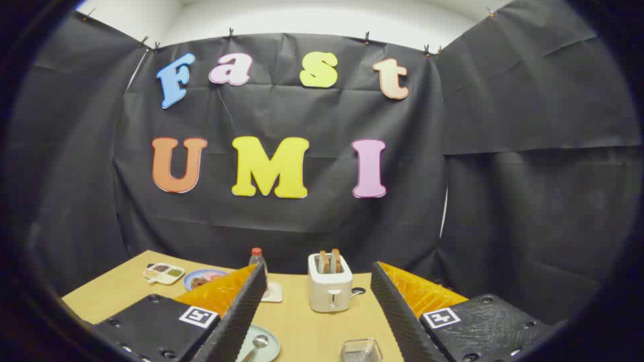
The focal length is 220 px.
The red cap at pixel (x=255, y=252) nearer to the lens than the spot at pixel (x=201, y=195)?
yes
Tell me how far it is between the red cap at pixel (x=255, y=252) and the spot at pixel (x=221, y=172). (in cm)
51.2 cm
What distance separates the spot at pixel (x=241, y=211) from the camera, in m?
0.948 m
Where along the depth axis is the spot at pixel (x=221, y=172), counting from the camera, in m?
0.935 m
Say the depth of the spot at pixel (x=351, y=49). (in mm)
980 mm
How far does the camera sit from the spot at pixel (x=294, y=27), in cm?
95.1 cm
